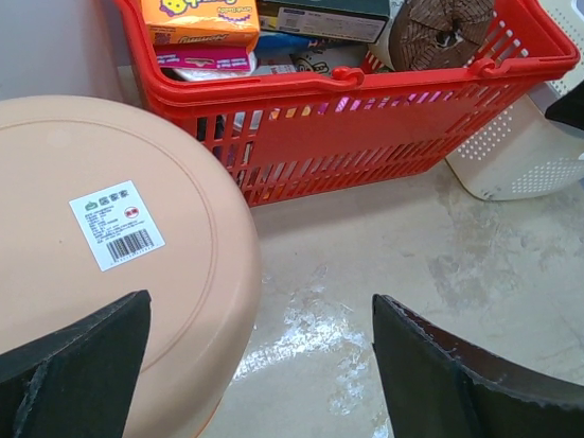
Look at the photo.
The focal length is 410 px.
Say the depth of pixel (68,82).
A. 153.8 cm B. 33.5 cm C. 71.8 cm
B.

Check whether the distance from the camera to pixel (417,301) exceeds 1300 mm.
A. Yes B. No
B.

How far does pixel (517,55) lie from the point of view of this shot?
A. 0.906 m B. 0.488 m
B.

